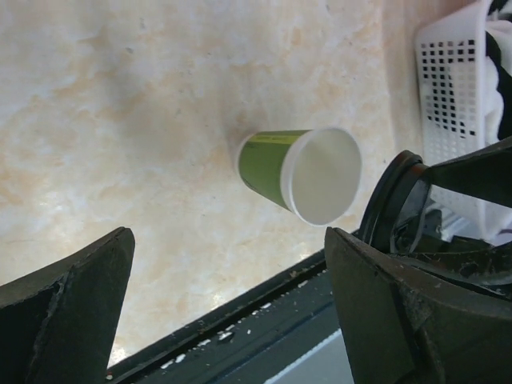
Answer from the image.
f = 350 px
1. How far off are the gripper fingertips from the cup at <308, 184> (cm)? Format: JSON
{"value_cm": 21.0}
